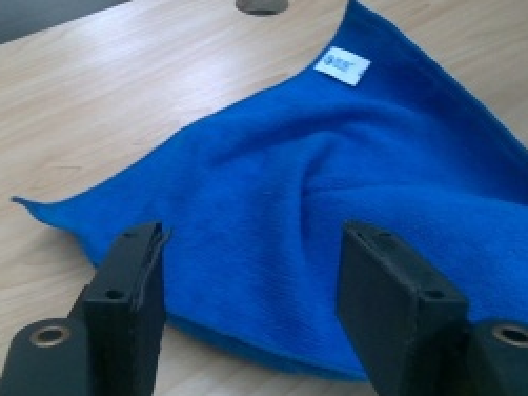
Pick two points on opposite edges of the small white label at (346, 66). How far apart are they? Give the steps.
Real size ≈ 3.1 cm
Edges: (324, 56), (362, 74)
Size in pixels = √((362 − 324)² + (74 − 56)²) = 42 px
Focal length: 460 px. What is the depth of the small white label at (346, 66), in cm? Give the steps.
Distance = focal length × real size ÷ size in pixels = 460 × 3.1 ÷ 42 = 34.0 cm
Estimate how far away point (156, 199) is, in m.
0.259
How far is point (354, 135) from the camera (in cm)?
28.6
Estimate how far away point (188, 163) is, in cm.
27.0
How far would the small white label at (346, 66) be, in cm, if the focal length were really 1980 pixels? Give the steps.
Distance = focal length × real size ÷ size in pixels = 1980 × 3.1 ÷ 42 = 146.1 cm
